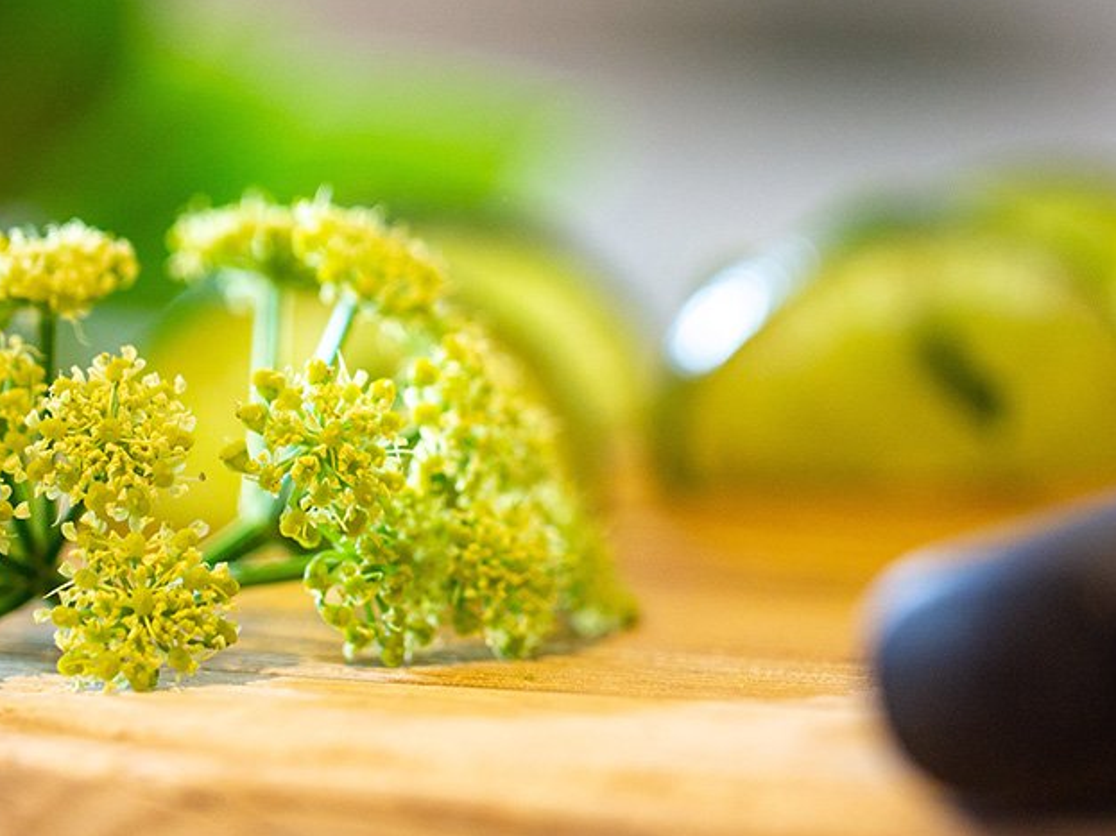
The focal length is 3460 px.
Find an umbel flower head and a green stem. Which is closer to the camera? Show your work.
Umbel flower head: at (101, 469), depth ≈ 24.2 cm
Green stem: at (260, 362), depth ≈ 27.5 cm
Depths: 24.2 < 27.5
Answer: umbel flower head
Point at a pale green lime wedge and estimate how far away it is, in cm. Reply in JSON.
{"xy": [905, 366], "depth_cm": 35.7}
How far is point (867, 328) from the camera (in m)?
0.354
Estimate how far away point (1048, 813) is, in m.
0.216
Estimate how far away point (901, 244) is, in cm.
36.0
